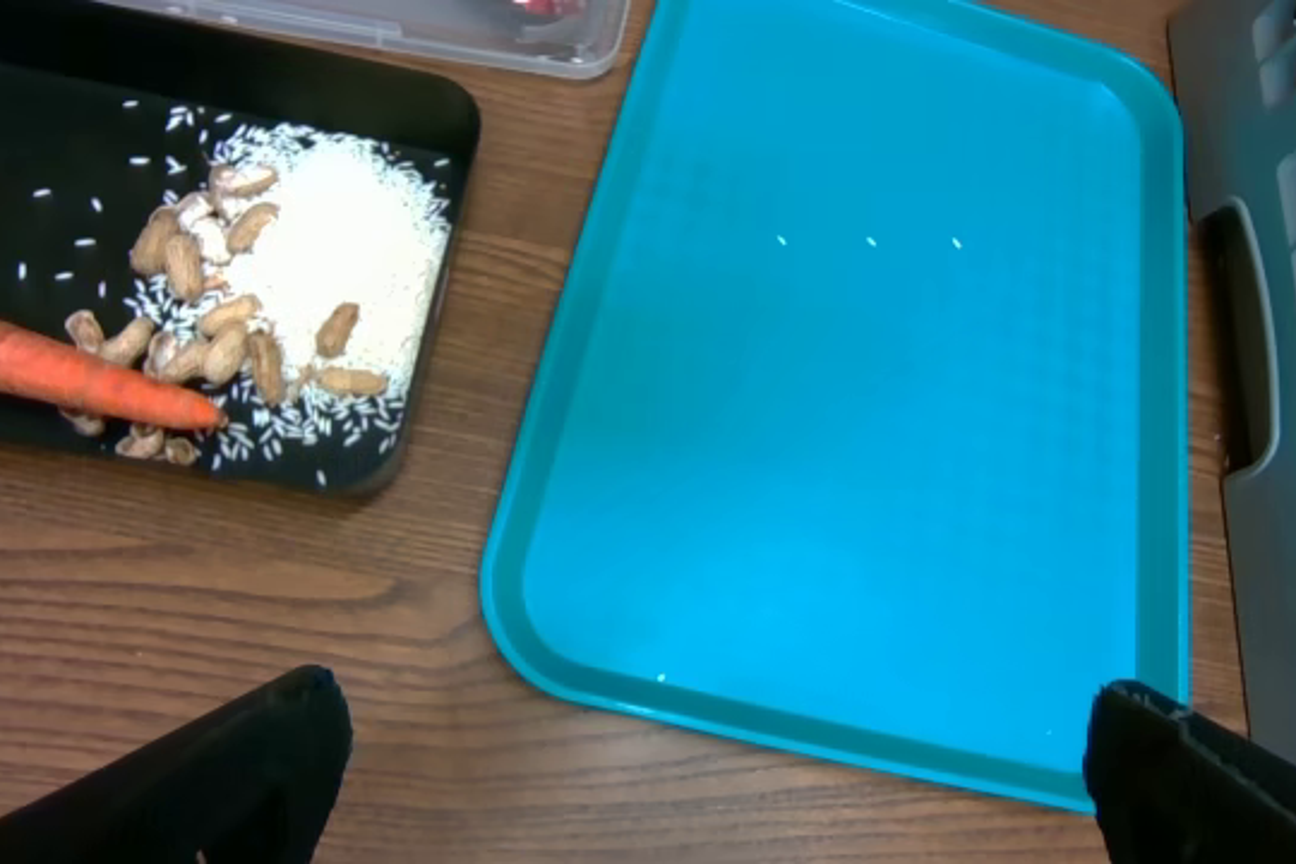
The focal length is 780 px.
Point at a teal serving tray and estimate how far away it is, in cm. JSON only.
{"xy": [838, 553], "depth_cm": 33.9}
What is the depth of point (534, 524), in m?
0.319
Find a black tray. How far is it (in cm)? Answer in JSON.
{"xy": [54, 58], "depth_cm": 33.6}
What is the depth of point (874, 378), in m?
0.368
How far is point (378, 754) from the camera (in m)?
0.285
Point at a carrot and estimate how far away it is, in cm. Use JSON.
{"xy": [10, 361], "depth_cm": 27.7}
